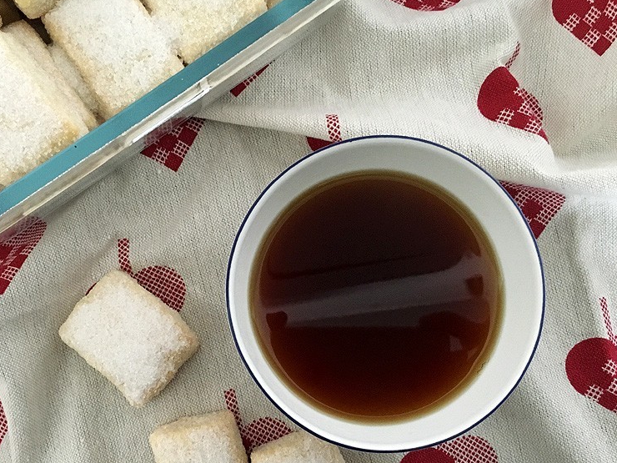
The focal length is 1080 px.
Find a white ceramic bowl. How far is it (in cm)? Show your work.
Position in the image: (507, 256)
Edge pixels: (294, 163), (499, 404)
Span in the image = sqrt((499 - 294)^2 + (404 - 163)^2) = 316 px
Physical span: about 10.3 cm
Distance from the camera = focal length * physical span / span in the image = 1080 * 10.3 / 316 = 35.2 cm
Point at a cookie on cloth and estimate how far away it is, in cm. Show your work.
Position in the image: (129, 336)
Edge pixels: (82, 298), (174, 374)
Span in the image = sqrt((174 - 82)^2 + (374 - 298)^2) = 119 px
Physical span: about 4.3 cm
Distance from the camera = focal length * physical span / span in the image = 1080 * 4.3 / 119 = 39.0 cm
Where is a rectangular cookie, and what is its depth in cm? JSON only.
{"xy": [3, 104], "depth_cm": 36.8}
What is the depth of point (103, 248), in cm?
40.5
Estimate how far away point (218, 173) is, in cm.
40.6
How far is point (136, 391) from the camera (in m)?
0.392
